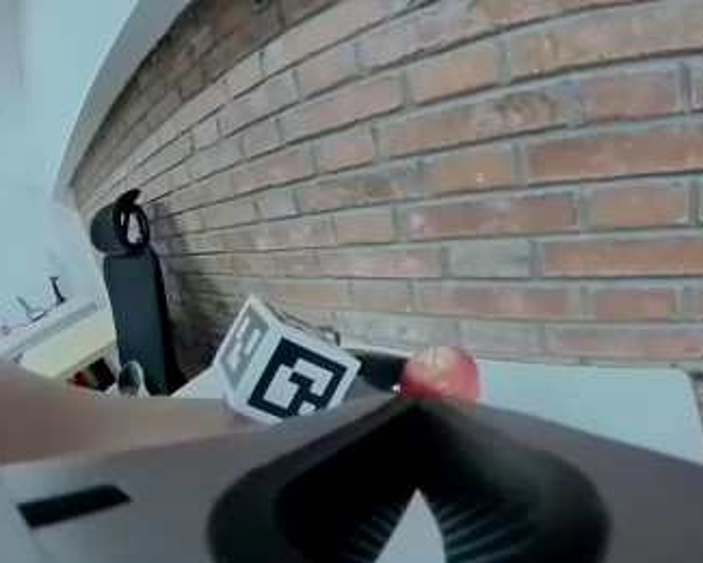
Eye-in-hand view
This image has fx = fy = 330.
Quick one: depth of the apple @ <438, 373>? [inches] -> 11.7 in
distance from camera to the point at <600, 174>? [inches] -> 10.0 in
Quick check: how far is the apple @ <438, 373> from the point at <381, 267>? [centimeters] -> 22.8 cm
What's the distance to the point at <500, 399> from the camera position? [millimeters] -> 377 mm
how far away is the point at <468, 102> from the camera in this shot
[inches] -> 12.2 in
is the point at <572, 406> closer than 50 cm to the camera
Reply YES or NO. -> YES
